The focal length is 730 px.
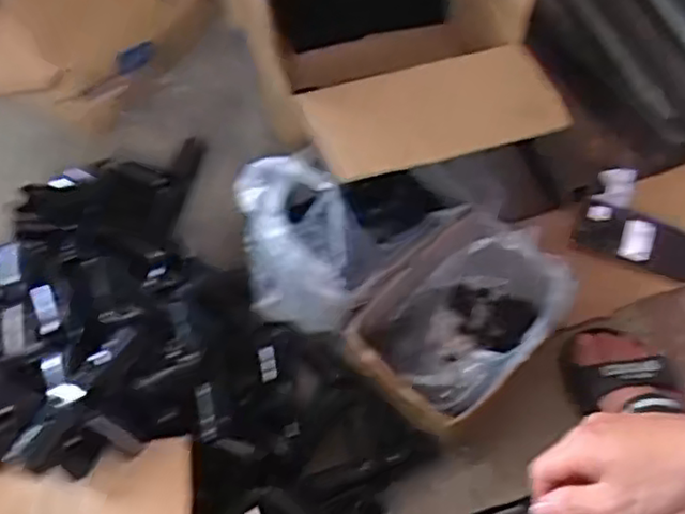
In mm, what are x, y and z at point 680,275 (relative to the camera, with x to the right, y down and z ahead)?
(395, 22, 842)

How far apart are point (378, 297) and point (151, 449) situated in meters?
0.263

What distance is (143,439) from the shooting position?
622 millimetres

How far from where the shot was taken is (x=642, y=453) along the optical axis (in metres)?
0.473

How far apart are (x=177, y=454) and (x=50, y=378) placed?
0.131 metres

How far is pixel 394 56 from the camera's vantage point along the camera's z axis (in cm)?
100.8

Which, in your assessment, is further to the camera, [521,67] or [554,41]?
[554,41]

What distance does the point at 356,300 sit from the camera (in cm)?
72.9

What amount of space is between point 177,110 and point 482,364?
1.713 ft

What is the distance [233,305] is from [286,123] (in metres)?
0.214

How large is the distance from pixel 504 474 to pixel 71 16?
0.798 m

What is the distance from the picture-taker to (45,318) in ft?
2.188

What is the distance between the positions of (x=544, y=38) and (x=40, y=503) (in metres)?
0.868

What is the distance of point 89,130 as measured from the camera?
93.4 cm

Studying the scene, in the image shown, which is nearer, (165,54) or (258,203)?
(258,203)

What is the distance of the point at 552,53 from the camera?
1.047 meters

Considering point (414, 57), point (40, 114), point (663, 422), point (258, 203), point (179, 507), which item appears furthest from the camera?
point (414, 57)

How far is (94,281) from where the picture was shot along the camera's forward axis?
2.173 ft

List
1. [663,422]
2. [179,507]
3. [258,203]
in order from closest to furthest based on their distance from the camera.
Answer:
[663,422] → [179,507] → [258,203]

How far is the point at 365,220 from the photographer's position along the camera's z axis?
2.877 ft

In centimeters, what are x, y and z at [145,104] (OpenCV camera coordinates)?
(-25.3, -19.5, 94.6)

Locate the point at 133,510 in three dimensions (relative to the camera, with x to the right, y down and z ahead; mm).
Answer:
(-163, 197, 575)

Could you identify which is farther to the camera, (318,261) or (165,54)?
(165,54)
